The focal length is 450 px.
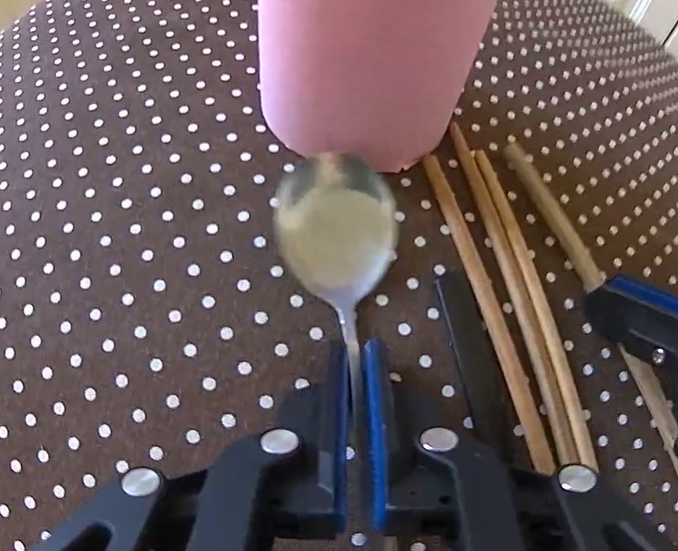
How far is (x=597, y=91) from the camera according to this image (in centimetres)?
20.8

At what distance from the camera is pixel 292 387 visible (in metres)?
0.13

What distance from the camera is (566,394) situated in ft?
0.42

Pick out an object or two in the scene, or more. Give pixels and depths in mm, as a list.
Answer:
- pink holder (376,3): 99 mm
- metal spoon (337,228): 136 mm

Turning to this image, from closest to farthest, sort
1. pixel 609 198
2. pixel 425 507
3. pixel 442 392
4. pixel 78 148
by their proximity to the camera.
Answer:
1. pixel 425 507
2. pixel 442 392
3. pixel 78 148
4. pixel 609 198

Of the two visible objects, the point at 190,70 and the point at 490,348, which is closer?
the point at 490,348

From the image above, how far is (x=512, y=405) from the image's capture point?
0.426 ft

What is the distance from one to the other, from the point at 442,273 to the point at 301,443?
0.09 metres

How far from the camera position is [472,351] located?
0.442ft

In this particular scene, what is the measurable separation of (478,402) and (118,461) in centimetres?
10.8

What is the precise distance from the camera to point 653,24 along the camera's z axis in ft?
1.45

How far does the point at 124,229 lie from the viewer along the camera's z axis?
0.14 meters

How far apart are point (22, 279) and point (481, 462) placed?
0.15m

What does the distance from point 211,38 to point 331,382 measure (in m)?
0.17

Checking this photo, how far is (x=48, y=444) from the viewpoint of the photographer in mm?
107

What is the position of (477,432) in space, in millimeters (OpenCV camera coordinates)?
(41, 48, 124)

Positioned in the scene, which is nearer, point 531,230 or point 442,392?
point 442,392

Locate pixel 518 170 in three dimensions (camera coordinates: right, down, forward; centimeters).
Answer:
(7.5, -4.3, 17.1)
